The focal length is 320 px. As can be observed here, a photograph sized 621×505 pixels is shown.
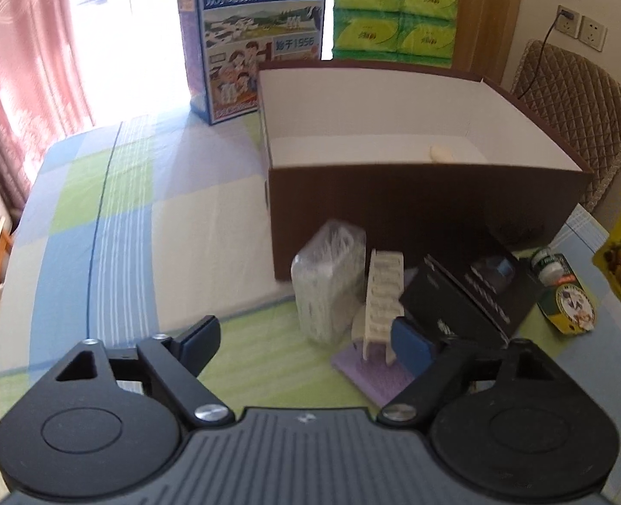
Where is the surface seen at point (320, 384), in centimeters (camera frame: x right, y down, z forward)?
(0.8, 9.9, 22.8)

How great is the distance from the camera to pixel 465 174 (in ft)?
0.715

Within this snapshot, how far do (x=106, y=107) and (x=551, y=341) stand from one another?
162.2cm

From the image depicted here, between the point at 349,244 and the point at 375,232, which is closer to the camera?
the point at 349,244

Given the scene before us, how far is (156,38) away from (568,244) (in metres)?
1.607

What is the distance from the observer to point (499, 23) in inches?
26.21

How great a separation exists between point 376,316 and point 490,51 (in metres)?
0.987

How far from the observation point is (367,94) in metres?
0.406

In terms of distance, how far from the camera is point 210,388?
0.725 ft

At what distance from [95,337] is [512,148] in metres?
0.547

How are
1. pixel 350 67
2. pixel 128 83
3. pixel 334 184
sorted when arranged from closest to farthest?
pixel 334 184
pixel 350 67
pixel 128 83

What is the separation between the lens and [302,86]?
15.07 inches

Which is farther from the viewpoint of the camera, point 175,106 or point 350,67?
point 175,106

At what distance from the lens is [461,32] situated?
2.133 ft

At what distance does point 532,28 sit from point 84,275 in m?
1.238

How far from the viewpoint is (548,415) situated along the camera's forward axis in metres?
0.050

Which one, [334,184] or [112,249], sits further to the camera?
[112,249]

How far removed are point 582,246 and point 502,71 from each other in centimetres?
82.1

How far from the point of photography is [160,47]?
3.708 feet

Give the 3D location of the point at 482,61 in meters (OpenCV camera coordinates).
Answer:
(0.531, -0.579, 0.757)

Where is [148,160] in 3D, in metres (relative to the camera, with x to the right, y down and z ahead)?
(-0.231, -0.131, 0.405)

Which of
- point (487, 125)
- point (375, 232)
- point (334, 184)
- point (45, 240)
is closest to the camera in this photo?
point (334, 184)

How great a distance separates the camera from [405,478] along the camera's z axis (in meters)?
0.043
